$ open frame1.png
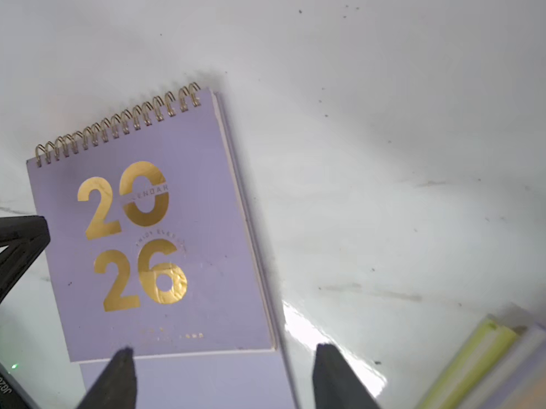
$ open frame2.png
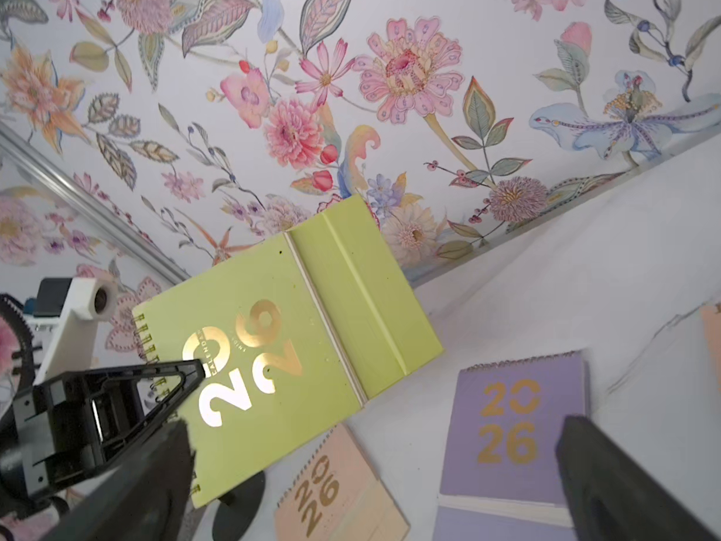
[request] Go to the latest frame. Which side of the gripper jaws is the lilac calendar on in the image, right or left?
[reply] Right
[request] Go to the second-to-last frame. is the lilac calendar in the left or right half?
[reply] Left
